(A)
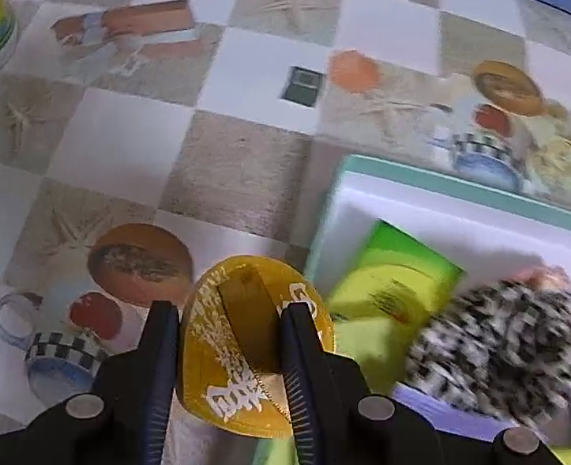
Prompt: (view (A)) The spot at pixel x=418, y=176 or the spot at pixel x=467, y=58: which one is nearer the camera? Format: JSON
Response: {"result": "spot at pixel x=418, y=176"}

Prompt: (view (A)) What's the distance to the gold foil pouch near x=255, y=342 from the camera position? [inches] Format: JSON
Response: {"result_in": 4.7}

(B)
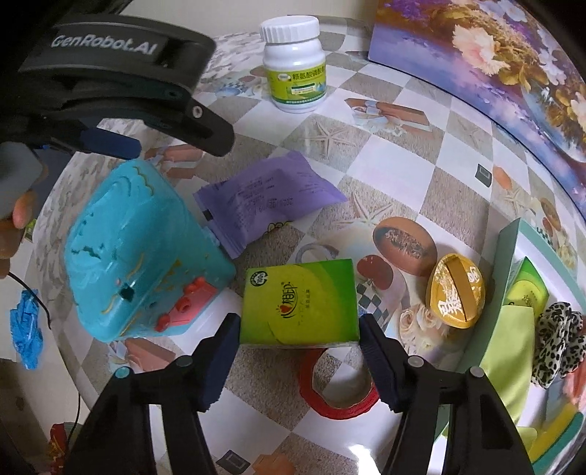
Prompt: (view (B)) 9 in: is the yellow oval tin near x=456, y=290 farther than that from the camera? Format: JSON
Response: {"result": false}

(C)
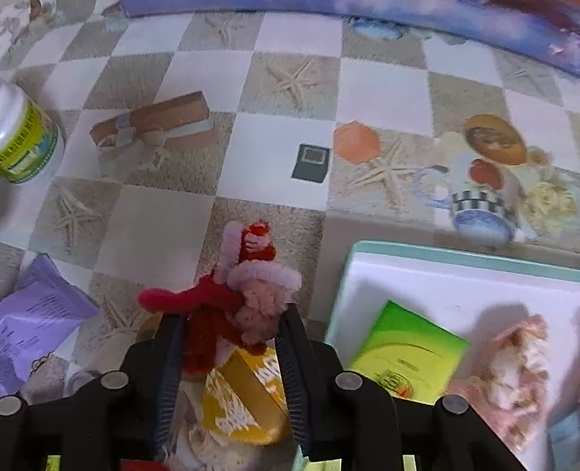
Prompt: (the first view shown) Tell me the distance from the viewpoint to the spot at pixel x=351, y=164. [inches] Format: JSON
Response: {"result_in": 8.5}

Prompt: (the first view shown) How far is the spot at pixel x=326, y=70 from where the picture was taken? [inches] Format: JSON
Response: {"result_in": 10.5}

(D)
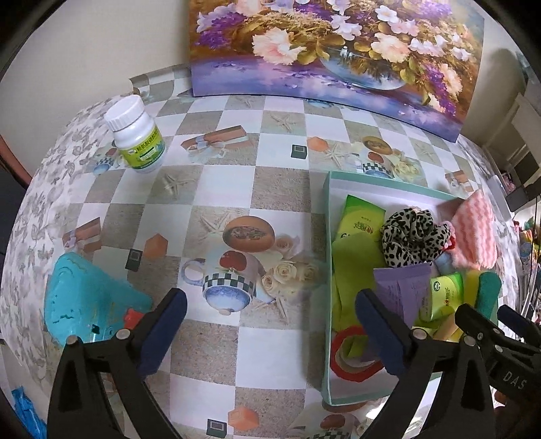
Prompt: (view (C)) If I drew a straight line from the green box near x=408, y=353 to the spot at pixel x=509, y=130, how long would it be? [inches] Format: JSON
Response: {"result_in": 6.9}

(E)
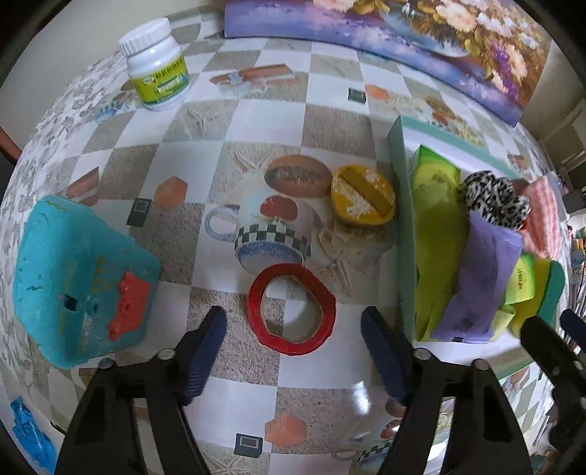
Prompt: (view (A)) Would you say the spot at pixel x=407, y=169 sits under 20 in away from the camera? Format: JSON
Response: {"result": true}

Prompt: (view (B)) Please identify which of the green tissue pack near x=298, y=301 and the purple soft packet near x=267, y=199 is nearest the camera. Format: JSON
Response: {"result": "green tissue pack"}

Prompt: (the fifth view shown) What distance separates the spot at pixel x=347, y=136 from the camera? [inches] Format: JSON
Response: {"result_in": 7.0}

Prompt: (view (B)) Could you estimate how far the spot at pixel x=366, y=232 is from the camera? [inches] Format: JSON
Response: {"result_in": 6.0}

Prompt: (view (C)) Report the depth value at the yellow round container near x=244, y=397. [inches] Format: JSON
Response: {"result_in": 6.3}

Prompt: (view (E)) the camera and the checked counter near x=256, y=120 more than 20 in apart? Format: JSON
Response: {"result": false}

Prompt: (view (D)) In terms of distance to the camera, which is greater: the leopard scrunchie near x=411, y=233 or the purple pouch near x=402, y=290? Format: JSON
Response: {"result": "leopard scrunchie"}

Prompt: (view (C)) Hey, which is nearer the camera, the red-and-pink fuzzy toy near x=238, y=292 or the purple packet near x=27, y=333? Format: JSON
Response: {"result": "red-and-pink fuzzy toy"}

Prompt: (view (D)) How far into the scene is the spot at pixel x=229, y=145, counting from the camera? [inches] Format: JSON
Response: {"result_in": 10.2}

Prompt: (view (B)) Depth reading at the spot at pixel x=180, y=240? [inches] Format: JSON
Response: {"result_in": 3.1}

